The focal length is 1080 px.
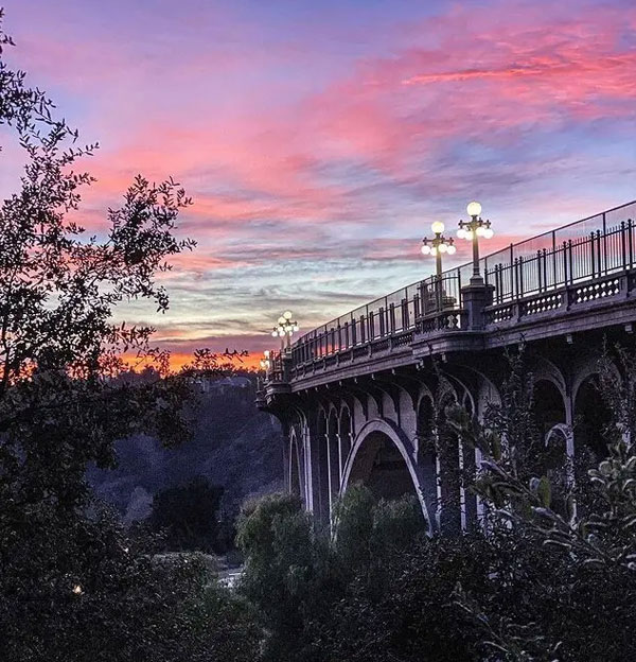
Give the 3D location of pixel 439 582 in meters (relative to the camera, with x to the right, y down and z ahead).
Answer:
(2.14, 4.44, 19.11)

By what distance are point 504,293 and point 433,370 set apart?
555 cm

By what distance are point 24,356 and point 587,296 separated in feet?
39.7

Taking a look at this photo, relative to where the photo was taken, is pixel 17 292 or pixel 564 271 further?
pixel 564 271

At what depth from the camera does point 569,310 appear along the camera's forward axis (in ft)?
67.4

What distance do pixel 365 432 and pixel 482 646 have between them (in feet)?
97.2

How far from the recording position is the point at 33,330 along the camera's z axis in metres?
11.4

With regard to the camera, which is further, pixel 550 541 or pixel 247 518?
pixel 247 518

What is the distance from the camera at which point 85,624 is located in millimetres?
12961

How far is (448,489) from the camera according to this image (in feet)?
89.7

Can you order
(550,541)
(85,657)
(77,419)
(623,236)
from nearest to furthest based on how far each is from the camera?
1. (550,541)
2. (77,419)
3. (85,657)
4. (623,236)

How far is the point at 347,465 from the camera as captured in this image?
159 feet

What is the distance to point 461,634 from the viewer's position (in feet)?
58.1

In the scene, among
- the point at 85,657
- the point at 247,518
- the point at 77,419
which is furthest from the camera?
the point at 247,518

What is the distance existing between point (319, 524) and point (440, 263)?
15.5 meters

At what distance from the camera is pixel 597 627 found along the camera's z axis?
12266 mm

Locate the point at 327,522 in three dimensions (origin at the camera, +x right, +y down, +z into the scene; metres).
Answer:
(0.43, 9.04, 51.22)

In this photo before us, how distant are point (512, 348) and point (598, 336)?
13.0 ft

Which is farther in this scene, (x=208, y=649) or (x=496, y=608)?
(x=208, y=649)

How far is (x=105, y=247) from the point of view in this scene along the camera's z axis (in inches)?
480

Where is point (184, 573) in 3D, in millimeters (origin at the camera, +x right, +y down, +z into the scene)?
(-2050, 3732, 16703)

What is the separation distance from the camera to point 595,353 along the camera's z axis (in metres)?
20.8

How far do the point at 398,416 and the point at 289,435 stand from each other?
33759 mm
